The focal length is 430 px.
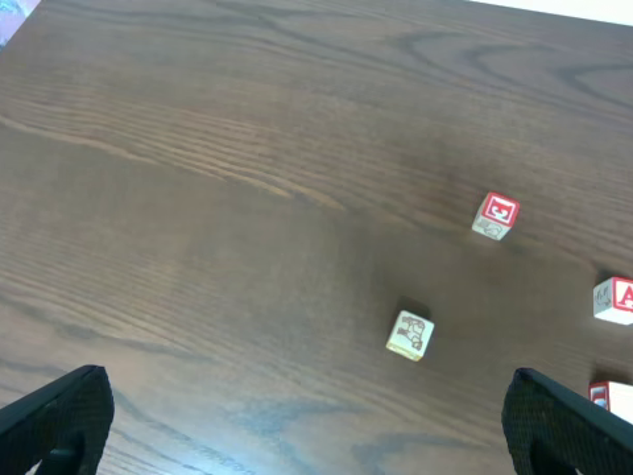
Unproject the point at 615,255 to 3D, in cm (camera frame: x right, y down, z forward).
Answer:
(28.9, 1.7, 42.0)

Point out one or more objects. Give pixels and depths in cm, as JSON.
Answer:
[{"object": "block", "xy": [631, 300], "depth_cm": 37.2}]

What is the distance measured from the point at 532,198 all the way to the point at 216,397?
1.204ft

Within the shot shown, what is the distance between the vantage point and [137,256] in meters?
0.431

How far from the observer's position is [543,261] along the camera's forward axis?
1.376 feet

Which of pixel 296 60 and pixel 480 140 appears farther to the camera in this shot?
pixel 296 60

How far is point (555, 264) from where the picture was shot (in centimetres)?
41.8

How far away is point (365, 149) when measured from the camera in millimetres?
477

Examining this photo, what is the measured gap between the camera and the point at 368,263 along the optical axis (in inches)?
16.65

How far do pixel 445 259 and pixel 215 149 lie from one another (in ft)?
0.902

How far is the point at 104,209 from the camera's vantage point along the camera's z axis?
1.490 feet

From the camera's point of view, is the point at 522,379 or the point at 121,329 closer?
the point at 522,379

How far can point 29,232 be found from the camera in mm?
445

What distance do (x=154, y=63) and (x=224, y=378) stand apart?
40.2cm

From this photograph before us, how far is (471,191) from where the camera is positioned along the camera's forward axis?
452 mm

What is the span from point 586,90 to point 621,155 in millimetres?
92

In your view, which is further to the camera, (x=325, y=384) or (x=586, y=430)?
(x=325, y=384)

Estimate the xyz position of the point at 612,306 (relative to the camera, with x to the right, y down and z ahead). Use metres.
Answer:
(0.254, 0.059, 0.372)
